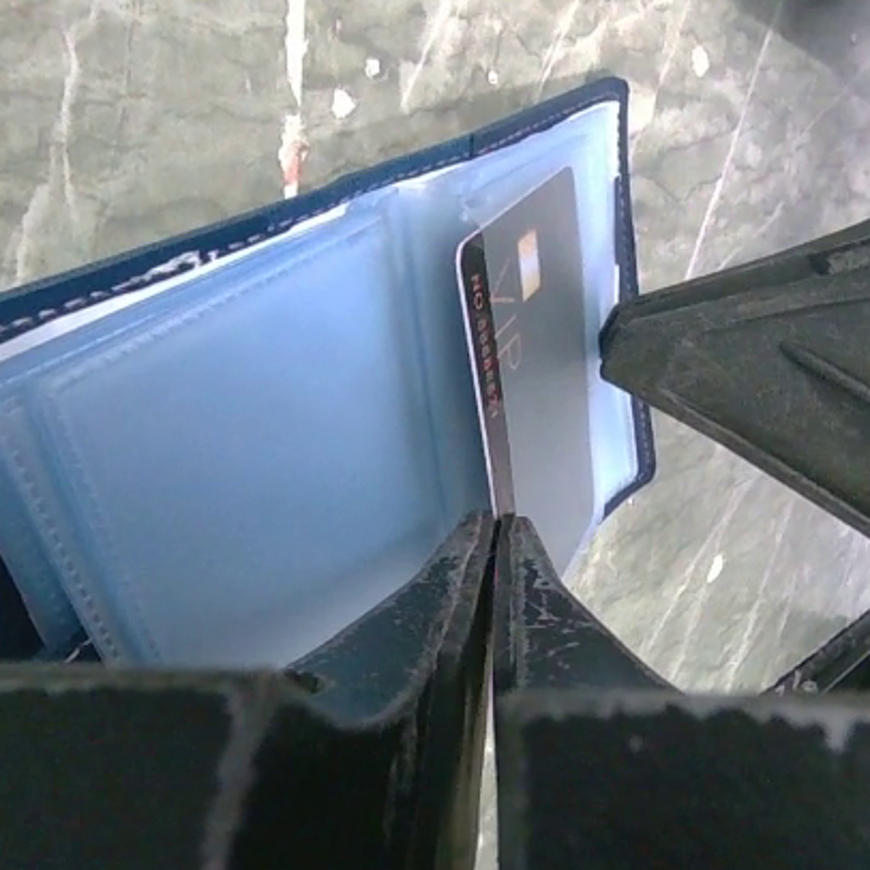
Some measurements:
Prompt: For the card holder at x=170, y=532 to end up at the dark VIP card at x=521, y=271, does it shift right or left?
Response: right

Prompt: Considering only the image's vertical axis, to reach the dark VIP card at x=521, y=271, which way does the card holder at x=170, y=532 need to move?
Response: up

